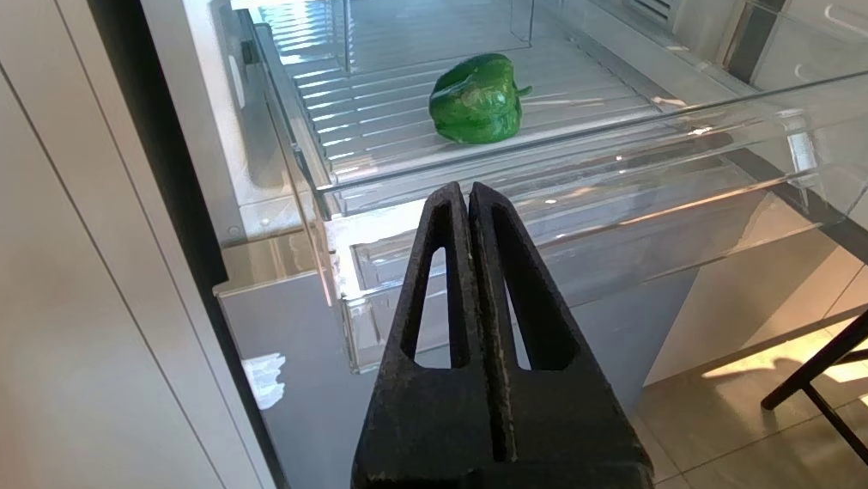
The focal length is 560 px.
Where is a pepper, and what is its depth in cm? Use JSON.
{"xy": [477, 99], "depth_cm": 50.6}
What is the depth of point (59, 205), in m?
0.485
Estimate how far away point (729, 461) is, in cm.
116.5
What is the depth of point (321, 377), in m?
0.615
